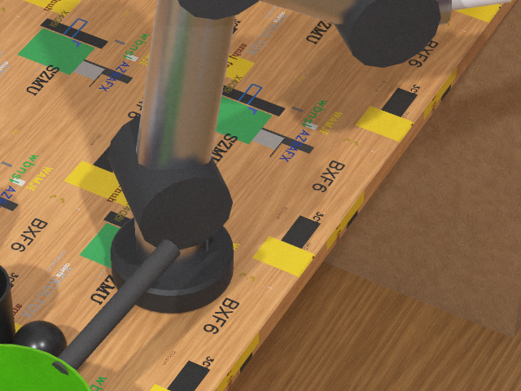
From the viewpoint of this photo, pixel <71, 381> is 2.06 meters away.
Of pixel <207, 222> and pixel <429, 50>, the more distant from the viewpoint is pixel <429, 50>.
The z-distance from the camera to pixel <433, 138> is 3.09 meters.
